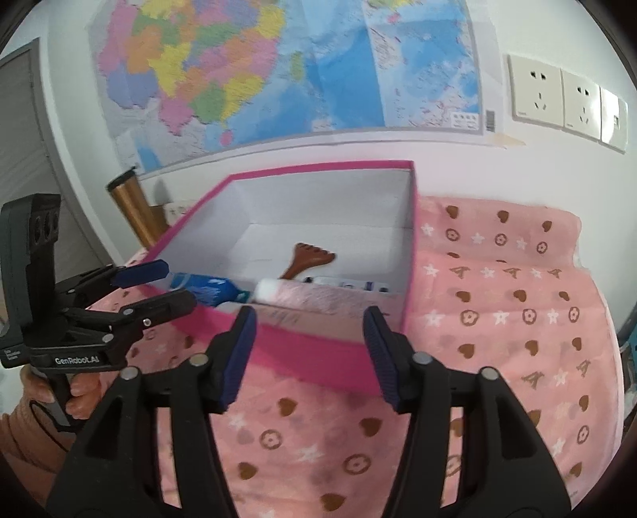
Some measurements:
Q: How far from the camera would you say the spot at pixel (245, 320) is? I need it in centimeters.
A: roughly 9.8 centimeters
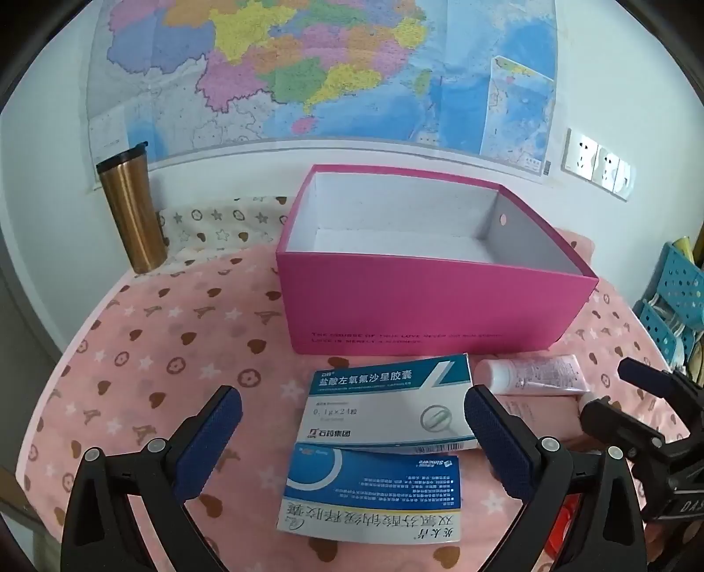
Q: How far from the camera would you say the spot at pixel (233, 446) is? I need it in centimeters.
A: roughly 16.8 centimeters
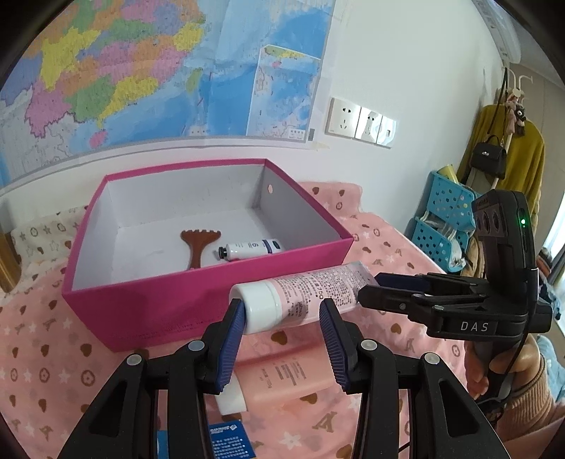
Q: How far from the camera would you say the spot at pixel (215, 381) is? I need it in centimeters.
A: roughly 6.4 centimeters
